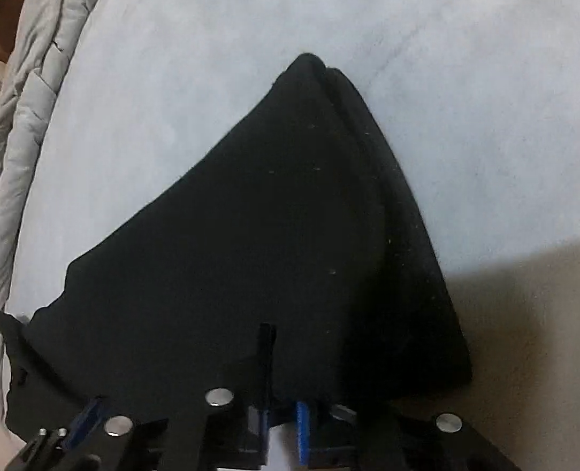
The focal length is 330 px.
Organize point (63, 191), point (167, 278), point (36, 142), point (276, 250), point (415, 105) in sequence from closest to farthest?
point (415, 105) → point (276, 250) → point (167, 278) → point (63, 191) → point (36, 142)

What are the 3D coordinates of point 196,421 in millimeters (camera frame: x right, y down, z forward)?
(-22, 43, 66)

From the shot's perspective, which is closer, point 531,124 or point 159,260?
point 531,124

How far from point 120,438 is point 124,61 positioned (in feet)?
1.485

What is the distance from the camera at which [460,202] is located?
0.091 m

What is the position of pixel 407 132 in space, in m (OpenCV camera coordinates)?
(0.041, -0.036, 0.105)

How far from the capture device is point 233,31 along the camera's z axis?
0.582 feet

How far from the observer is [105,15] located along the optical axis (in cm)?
64.7

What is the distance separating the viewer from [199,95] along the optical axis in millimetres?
186

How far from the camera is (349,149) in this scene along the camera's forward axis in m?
0.114

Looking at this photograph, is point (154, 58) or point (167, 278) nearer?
point (167, 278)

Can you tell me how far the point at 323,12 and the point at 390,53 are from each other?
4.9 cm

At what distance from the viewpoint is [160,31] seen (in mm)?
279

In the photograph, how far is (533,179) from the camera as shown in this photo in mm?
77

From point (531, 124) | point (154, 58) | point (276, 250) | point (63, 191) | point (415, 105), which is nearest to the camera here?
point (531, 124)

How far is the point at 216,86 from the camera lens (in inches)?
6.89

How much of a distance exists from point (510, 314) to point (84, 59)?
0.971 m

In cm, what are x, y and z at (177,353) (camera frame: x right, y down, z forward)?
(-5.9, 6.1, 15.7)

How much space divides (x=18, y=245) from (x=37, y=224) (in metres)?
0.329

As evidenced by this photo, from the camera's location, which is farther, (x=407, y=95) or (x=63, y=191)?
(x=63, y=191)

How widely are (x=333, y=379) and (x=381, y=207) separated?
2.31 inches

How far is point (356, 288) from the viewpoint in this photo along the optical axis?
104 mm

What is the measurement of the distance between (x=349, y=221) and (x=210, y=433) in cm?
7.8
